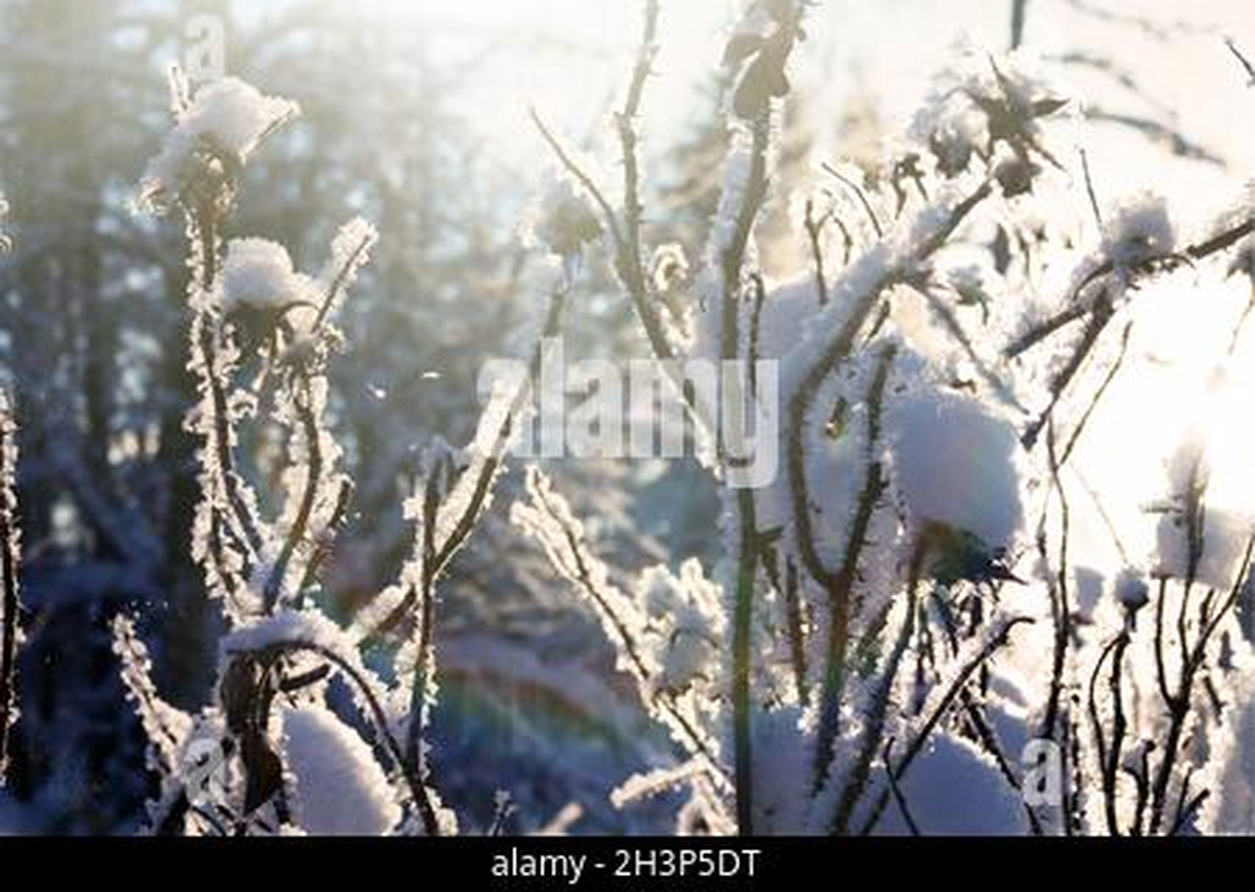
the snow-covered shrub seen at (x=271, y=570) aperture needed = 12 cm
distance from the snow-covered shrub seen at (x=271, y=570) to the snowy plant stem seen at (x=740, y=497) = 16 cm
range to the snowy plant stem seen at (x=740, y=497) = 66 cm
